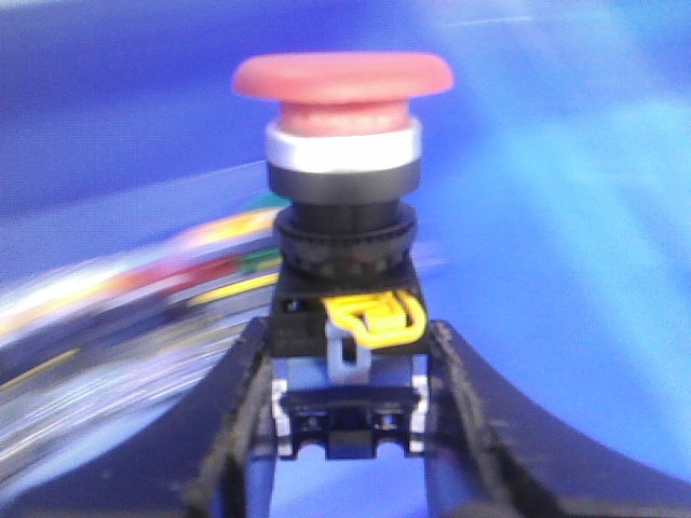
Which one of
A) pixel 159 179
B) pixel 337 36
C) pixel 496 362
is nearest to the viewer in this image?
pixel 496 362

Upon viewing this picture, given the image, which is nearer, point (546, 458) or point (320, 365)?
point (546, 458)

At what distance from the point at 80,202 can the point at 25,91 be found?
9.8 centimetres

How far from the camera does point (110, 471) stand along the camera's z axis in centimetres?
6.6

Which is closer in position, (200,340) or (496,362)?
(496,362)

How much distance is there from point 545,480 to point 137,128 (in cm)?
30.2

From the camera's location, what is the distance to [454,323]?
0.26 meters

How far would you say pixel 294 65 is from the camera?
0.10 m

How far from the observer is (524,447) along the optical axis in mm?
70

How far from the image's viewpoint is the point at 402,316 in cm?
10.5

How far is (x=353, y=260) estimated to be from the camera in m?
0.11

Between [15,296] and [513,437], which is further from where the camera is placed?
[15,296]

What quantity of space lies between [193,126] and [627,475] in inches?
12.18

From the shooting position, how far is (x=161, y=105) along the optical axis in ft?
1.00

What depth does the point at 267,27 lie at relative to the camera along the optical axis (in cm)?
28.5

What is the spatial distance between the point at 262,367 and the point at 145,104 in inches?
9.37

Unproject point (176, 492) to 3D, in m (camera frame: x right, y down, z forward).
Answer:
(-0.019, 0.028, 0.059)

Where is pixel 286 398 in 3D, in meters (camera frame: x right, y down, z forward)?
(-0.012, 0.033, 0.110)

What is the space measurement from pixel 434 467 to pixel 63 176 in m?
0.29

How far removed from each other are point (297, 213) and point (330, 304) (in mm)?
20

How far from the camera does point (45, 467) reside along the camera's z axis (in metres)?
0.27

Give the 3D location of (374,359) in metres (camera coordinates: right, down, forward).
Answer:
(0.006, 0.025, 0.111)

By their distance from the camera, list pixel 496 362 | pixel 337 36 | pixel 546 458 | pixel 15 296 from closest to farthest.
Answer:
pixel 546 458 < pixel 496 362 < pixel 337 36 < pixel 15 296
